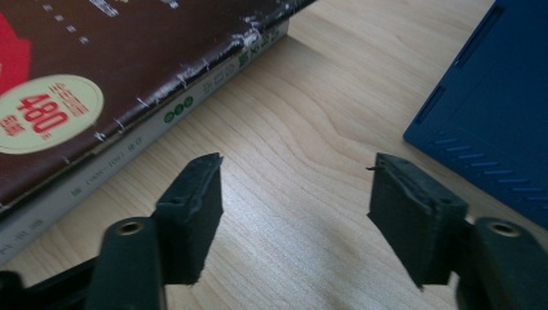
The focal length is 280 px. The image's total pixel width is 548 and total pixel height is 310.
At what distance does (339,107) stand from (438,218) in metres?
0.12

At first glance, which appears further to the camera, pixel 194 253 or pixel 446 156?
pixel 446 156

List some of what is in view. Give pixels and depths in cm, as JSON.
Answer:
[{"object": "round cream sticker", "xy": [45, 113], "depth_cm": 11.7}]

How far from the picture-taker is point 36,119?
0.12m

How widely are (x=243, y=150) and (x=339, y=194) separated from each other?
55 millimetres

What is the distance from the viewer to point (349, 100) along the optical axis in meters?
0.17

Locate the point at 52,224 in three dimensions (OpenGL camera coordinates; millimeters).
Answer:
(-100, -31, -127)

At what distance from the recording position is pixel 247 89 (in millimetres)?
178

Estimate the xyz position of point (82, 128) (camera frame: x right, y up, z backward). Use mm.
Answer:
(-78, 11, -114)

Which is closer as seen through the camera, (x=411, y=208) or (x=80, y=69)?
(x=411, y=208)

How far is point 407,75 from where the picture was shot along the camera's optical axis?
189mm

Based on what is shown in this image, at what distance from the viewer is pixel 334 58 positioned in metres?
0.20

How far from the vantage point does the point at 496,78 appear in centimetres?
10.7

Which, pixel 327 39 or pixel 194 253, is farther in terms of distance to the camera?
pixel 327 39

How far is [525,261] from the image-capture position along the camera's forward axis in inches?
2.05

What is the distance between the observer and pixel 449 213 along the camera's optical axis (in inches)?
2.55

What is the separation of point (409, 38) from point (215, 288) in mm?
215
